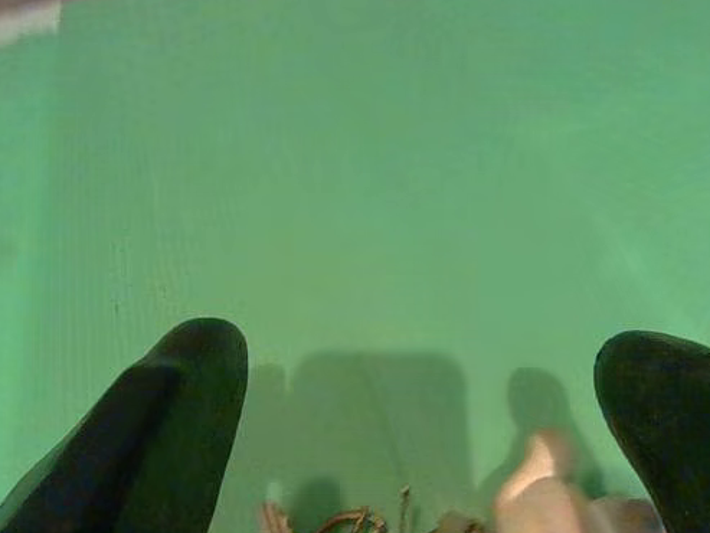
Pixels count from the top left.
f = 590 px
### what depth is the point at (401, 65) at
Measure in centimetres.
25.6 cm

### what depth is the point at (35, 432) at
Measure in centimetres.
17.5 cm

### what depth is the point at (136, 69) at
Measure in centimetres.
28.1 cm

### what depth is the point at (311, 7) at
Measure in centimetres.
29.2 cm

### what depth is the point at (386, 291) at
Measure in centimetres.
18.5 cm

